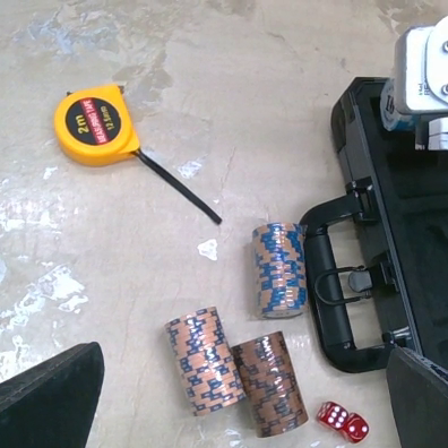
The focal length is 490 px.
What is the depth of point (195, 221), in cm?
39.3
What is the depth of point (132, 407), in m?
0.35
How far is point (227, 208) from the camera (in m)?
0.40
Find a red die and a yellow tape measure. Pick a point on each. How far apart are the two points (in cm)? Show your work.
Red die: pixel (356, 429), depth ≈ 37.5 cm
Yellow tape measure: pixel (97, 136), depth ≈ 36.5 cm
Gap across the image ≈ 29.7 cm
Depth gap = 37.5 - 36.5 = 1.0 cm
Straight-line distance = √(gap across the image² + depth gap²) = √(29.7² + 1.0²) = 29.7 cm
